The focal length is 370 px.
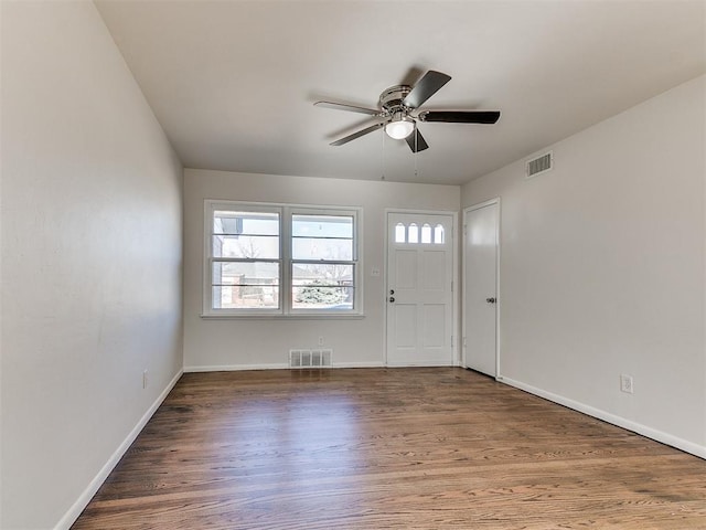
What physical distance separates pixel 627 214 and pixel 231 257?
418 cm

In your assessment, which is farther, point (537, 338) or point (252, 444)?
point (537, 338)

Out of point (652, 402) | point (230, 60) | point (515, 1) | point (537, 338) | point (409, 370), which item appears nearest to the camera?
point (515, 1)

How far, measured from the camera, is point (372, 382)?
167 inches

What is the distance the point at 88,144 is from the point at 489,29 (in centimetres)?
215

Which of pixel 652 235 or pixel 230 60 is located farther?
pixel 652 235

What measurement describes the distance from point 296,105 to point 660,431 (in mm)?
3586

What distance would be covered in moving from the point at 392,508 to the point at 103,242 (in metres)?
2.07

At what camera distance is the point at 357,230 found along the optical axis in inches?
200

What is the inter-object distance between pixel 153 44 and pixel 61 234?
128cm

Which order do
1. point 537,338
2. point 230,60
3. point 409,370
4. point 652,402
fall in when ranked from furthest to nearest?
1. point 409,370
2. point 537,338
3. point 652,402
4. point 230,60

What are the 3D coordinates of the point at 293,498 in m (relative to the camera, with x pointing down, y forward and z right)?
(1.23, 1.96, -0.31)

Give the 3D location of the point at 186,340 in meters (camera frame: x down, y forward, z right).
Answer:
(0.94, 4.62, -2.06)

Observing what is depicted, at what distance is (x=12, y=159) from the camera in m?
1.27

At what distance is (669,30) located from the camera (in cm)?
200

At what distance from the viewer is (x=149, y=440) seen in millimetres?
2639

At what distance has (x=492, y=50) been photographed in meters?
2.18

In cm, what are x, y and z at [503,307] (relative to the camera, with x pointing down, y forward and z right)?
(50, 436, 176)

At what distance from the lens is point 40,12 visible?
4.65ft

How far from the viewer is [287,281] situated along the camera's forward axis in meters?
4.89

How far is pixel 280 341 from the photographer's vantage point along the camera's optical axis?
15.9 feet

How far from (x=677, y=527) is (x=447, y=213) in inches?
161

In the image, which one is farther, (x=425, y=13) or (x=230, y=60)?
(x=230, y=60)
